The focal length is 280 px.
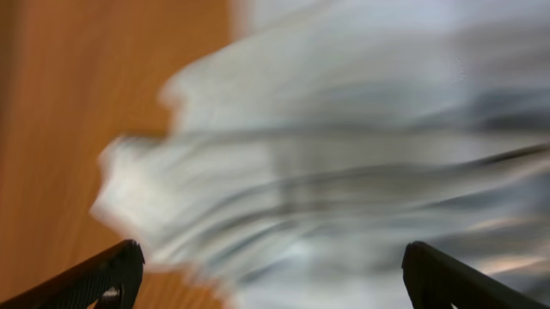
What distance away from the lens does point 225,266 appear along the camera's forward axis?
0.211 m

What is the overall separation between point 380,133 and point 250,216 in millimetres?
101

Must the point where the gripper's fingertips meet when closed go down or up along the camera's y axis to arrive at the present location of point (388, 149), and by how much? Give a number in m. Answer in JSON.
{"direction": "up", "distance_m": 0.037}

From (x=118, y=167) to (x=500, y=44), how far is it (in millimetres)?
272

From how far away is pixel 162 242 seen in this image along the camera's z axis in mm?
230

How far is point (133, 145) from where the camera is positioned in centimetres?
23.4

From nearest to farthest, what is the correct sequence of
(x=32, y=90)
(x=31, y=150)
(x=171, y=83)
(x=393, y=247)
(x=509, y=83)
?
1. (x=509, y=83)
2. (x=393, y=247)
3. (x=171, y=83)
4. (x=32, y=90)
5. (x=31, y=150)

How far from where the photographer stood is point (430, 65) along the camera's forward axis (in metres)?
0.133

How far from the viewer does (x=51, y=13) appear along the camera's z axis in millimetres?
258

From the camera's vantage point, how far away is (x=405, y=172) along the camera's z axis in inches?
5.74

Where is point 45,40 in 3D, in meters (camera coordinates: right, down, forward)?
(-0.222, -0.110, 0.269)

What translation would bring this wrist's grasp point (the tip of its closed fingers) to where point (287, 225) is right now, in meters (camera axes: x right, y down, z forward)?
(0.010, 0.012, 0.087)

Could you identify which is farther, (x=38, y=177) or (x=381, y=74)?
(x=38, y=177)

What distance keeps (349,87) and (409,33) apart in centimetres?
3.8

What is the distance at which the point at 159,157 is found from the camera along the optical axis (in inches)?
8.73

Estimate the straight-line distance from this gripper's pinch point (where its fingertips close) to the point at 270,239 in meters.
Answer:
0.097

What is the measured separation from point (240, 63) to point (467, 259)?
167 millimetres

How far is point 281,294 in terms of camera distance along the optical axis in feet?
0.628

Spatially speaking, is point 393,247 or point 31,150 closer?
point 393,247

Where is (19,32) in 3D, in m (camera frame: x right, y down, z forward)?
(-0.261, -0.125, 0.285)

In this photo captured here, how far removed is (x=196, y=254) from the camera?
22.2 centimetres

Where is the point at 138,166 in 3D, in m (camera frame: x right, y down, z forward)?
(-0.112, 0.011, 0.233)

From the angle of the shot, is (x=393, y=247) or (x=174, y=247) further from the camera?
(x=174, y=247)

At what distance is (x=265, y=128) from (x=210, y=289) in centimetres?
14.3

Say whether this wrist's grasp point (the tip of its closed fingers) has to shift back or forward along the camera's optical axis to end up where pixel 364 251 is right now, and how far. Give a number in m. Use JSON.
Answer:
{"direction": "forward", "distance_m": 0.066}

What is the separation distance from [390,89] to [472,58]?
3.6 centimetres

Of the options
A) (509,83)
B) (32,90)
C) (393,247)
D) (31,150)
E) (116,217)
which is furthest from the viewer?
(31,150)
